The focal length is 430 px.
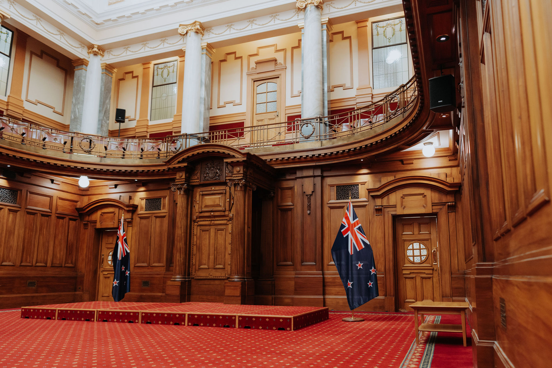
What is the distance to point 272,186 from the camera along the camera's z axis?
10695 millimetres

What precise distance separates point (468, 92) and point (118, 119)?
1318 centimetres

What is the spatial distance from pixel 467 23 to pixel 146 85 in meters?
13.6

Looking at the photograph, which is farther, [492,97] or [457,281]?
[457,281]

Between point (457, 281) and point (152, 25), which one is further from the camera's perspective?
point (152, 25)

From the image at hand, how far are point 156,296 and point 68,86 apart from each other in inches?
347

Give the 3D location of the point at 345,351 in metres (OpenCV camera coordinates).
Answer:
(0.76, 1.84, 4.75)

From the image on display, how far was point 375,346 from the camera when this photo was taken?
5.09 metres

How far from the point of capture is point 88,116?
14.1m

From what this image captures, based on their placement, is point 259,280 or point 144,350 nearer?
point 144,350

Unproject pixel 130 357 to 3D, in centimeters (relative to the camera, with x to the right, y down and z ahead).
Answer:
(-149, 178, 445)

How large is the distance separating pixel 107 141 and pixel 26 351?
8.68 meters

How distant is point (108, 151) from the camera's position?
1257cm

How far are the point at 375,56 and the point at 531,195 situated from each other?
12.1 m

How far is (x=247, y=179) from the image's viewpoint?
384 inches

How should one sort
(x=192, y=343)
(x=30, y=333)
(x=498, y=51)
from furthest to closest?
(x=30, y=333), (x=192, y=343), (x=498, y=51)

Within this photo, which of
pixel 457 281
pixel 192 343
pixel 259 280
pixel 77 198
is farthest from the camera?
pixel 77 198

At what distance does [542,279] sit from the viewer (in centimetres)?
155

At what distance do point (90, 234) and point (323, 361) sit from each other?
10.2 m

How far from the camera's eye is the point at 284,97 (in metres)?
13.7

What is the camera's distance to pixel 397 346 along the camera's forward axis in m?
5.05

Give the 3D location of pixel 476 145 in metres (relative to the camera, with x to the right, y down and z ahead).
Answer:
(1.63, -0.31, 3.53)

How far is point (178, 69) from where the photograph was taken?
49.5 feet
